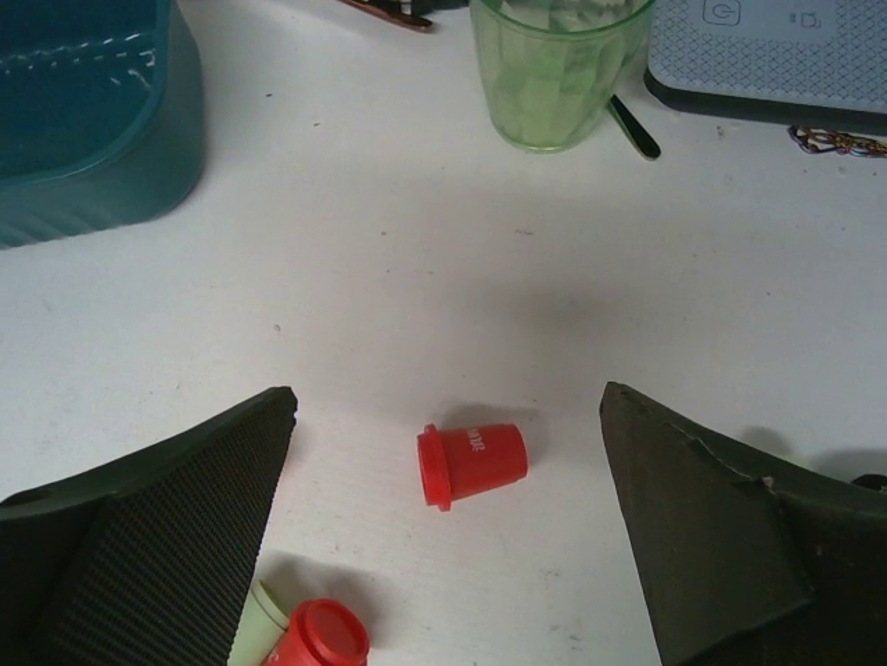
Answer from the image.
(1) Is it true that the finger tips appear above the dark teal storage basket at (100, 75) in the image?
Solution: no
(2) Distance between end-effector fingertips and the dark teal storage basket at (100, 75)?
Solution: approximately 0.329 meters
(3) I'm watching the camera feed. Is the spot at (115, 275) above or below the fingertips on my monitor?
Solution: above
